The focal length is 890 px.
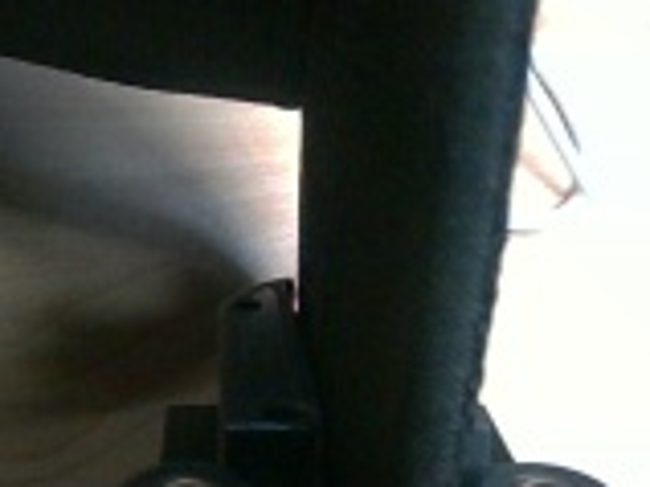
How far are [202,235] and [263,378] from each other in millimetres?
133

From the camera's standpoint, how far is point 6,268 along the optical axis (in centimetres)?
18.0

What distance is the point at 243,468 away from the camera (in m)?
0.08

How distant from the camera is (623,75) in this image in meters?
0.41

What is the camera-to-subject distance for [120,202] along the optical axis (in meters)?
0.21

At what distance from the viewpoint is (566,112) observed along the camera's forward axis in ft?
1.17

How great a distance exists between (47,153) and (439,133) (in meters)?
0.17

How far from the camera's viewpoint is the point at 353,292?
6.7cm

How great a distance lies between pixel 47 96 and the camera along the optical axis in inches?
8.55

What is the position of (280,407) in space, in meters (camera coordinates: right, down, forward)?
(-0.004, 0.015, 0.080)

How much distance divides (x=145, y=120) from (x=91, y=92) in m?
0.01

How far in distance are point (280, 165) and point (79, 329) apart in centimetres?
8.7

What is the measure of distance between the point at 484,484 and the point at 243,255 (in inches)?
5.76

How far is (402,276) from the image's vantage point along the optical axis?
0.206 ft

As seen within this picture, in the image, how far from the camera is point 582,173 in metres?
0.33

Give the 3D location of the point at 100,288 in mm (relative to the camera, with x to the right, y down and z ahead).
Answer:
(-49, 10, 190)

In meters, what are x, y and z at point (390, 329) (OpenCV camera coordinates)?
(0.005, 0.006, 0.065)
